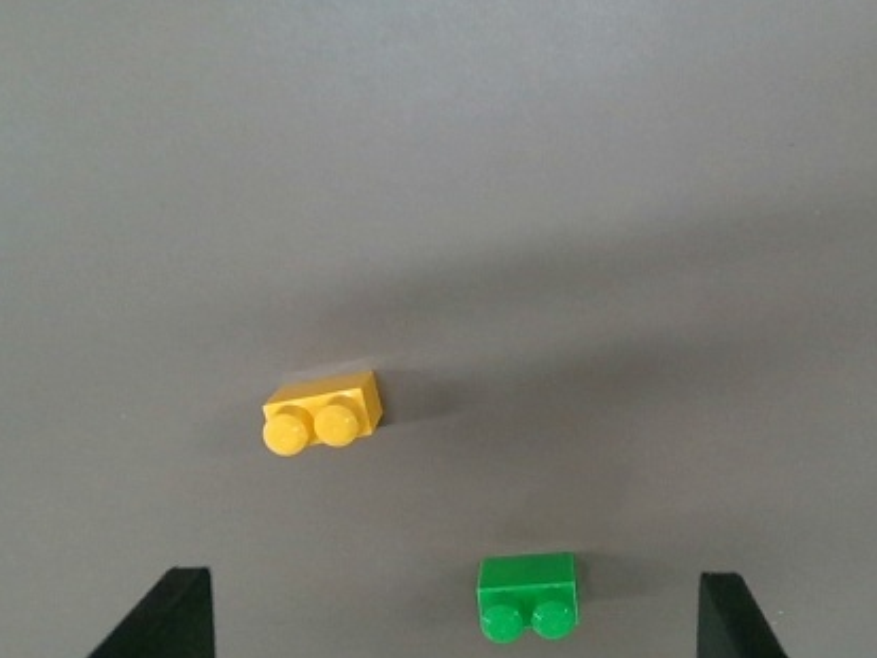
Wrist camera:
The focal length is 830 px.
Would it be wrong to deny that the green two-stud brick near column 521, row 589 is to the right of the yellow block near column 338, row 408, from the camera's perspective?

Yes.

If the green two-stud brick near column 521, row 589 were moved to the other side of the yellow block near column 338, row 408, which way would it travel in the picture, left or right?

Left.

